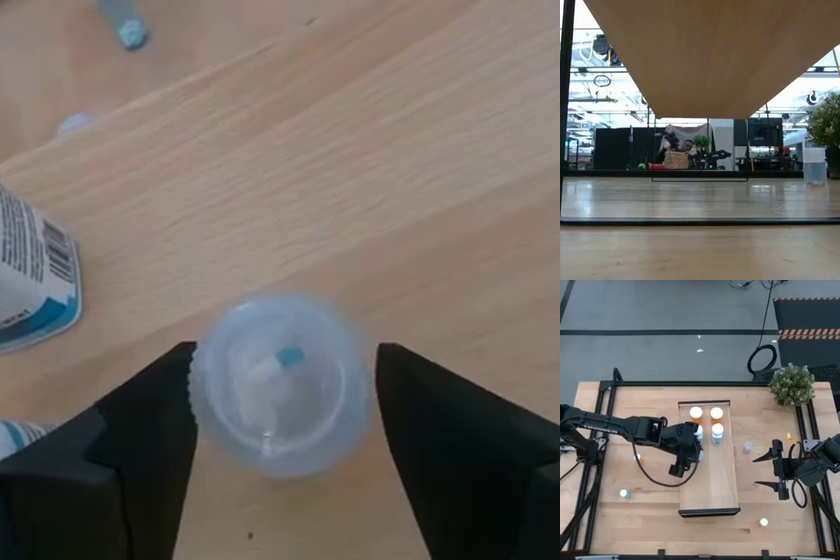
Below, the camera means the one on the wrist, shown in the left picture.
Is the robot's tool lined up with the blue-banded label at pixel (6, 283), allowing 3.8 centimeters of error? No
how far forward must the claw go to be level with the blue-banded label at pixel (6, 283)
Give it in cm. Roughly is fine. 3 centimeters
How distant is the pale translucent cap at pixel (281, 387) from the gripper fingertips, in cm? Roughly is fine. 2 centimeters
